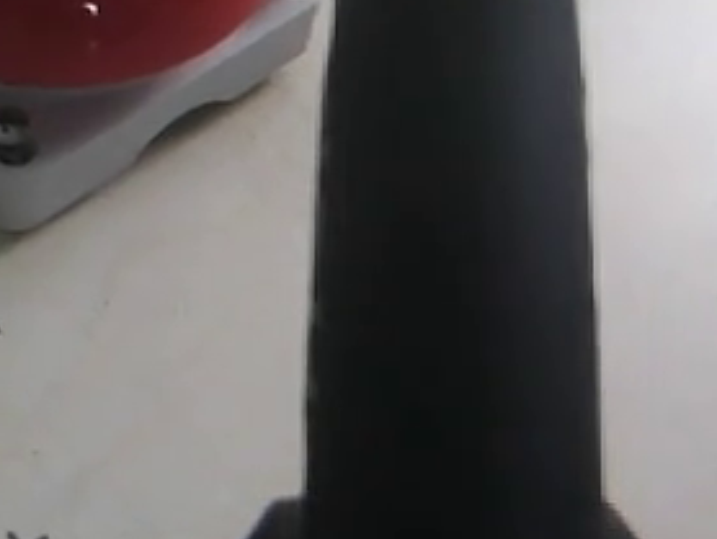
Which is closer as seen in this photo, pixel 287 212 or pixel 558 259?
pixel 558 259

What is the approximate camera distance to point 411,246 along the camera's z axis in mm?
81

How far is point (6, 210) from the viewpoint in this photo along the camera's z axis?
0.245 meters

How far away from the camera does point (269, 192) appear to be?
10.79 inches

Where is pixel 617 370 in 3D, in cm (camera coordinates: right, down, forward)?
(5.7, 2.2, 27.7)

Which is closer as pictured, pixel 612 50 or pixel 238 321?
pixel 238 321

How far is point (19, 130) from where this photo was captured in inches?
9.12

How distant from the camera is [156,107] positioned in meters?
0.251

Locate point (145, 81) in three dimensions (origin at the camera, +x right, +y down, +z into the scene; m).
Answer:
(-0.041, -0.036, 0.246)

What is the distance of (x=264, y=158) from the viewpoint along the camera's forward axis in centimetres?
27.8

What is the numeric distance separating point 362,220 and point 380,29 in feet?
0.043

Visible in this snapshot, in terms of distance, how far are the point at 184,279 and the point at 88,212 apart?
24 millimetres

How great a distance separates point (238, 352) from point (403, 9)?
177 millimetres

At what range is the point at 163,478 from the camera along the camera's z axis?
241mm

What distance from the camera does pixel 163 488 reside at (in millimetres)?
240

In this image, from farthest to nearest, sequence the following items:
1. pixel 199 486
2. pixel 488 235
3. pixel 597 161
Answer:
pixel 597 161
pixel 199 486
pixel 488 235

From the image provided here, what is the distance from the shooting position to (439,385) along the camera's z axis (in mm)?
79

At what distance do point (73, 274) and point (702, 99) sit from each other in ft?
0.537

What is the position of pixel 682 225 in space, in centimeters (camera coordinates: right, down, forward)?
(7.7, -1.0, 29.9)

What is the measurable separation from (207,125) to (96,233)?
36 mm

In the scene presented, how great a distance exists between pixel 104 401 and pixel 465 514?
0.176 m

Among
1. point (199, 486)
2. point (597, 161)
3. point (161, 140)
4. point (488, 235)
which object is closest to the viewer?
point (488, 235)

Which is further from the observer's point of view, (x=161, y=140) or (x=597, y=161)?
(x=597, y=161)
